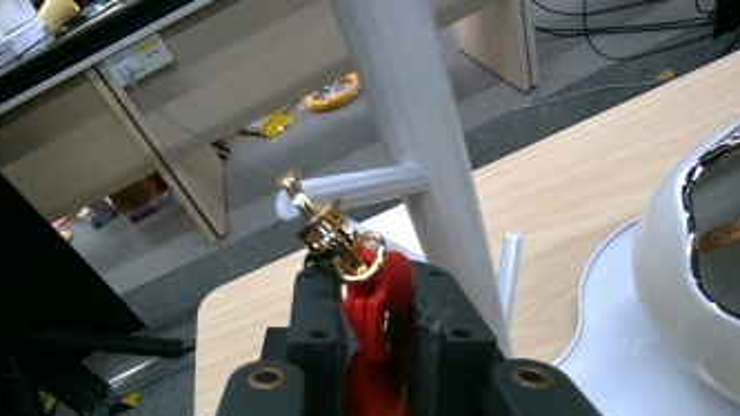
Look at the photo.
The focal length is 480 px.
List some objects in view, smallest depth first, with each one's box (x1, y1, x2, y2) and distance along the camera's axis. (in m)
white rack stand: [302, 0, 511, 356], 0.102 m
orange round object: [304, 73, 360, 113], 2.098 m

